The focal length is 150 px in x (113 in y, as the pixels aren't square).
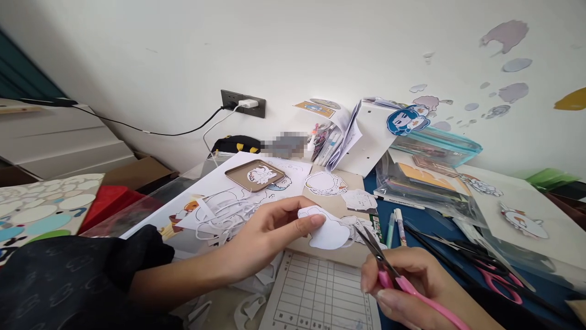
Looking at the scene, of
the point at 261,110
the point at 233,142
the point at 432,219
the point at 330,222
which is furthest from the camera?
the point at 233,142

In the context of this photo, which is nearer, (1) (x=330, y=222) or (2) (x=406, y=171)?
(1) (x=330, y=222)

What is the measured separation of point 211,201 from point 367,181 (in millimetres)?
358

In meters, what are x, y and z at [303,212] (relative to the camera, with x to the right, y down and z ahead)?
(0.011, 0.067, 0.156)

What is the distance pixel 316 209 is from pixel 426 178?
0.309m

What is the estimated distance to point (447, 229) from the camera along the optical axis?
0.896 feet

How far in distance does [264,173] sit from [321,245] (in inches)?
9.73

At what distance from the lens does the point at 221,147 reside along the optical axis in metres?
0.650

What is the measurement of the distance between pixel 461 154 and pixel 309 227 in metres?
0.500

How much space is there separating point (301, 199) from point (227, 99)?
1.933 feet

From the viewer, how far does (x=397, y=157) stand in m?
0.361

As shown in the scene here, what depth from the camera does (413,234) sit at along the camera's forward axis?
0.829 ft

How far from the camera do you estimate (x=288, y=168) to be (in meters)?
0.379

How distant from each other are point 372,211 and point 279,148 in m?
0.294

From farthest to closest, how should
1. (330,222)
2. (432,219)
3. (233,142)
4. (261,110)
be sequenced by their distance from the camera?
(233,142), (261,110), (432,219), (330,222)

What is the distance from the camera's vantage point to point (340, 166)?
1.256 ft

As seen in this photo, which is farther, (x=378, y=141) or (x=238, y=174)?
(x=238, y=174)

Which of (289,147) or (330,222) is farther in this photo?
(289,147)

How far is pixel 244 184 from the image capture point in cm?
31.6

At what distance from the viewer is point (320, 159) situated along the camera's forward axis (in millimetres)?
395

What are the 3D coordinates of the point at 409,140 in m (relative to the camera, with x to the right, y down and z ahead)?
(0.323, -0.089, 0.378)

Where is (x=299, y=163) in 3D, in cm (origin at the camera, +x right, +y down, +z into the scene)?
(1.9, -0.4, 39.9)

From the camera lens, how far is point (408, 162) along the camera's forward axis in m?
0.343
